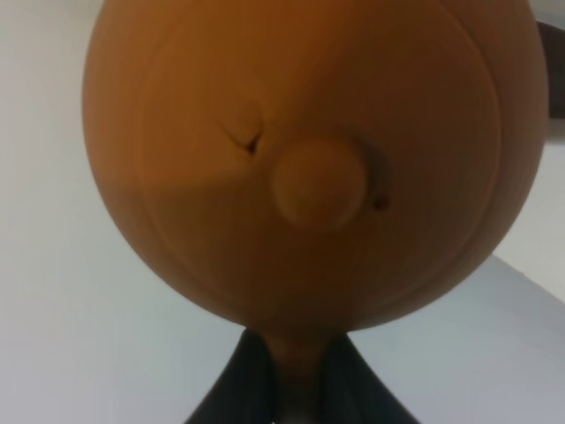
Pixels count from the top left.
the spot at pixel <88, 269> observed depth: 0.352 m
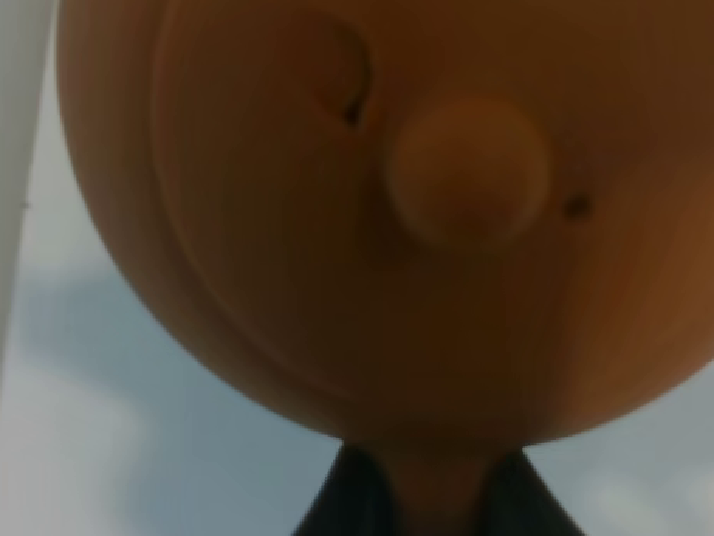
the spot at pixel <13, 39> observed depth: 0.238 m
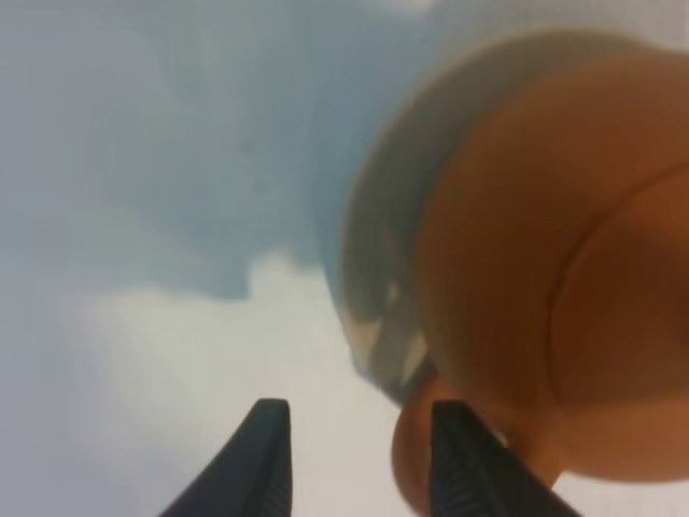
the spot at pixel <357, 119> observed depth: 0.160 m
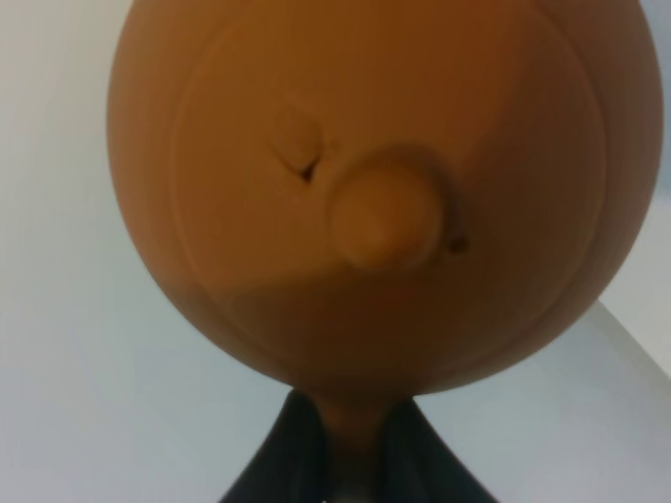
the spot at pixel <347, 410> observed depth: 0.099 m
